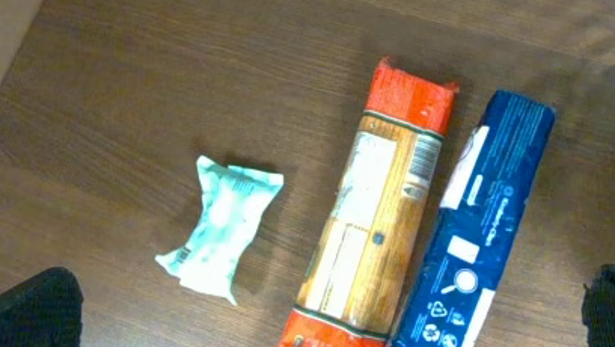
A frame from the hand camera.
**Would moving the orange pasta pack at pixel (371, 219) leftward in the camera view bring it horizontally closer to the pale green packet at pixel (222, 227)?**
Yes

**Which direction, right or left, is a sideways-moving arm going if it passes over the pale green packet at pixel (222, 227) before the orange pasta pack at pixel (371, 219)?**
Right

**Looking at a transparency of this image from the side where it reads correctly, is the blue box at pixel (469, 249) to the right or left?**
Right

